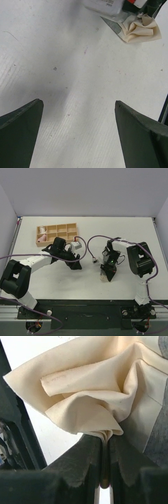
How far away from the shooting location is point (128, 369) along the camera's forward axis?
11.1 cm

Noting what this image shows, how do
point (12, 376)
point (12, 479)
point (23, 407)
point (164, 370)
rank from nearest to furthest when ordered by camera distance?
point (12, 479)
point (164, 370)
point (12, 376)
point (23, 407)

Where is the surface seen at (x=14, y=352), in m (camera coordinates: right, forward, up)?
(-0.055, 0.205, 0.054)

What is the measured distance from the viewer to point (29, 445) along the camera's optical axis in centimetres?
31.1

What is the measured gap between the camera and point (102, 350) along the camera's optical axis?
0.11 metres

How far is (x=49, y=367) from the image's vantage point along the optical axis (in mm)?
119

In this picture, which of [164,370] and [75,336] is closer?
[164,370]

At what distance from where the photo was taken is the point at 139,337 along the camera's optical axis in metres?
0.10

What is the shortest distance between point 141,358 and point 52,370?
4.2cm

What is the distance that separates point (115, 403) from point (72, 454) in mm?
29

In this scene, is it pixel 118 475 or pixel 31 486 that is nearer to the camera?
pixel 31 486

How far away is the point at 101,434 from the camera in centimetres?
11.7

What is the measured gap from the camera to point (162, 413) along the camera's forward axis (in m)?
0.11

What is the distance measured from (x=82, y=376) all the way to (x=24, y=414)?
0.609 ft

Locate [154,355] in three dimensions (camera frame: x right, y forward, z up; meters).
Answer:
(0.029, 0.100, 0.026)

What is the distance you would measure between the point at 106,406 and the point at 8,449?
0.859 feet

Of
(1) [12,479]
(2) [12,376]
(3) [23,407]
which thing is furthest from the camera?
(3) [23,407]

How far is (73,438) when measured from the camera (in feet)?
0.68

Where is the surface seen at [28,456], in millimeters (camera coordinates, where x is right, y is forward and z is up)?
(-67, 325, -44)

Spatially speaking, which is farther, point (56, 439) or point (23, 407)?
point (23, 407)

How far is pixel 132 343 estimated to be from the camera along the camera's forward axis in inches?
4.16

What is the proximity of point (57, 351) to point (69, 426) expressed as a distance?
0.04 m
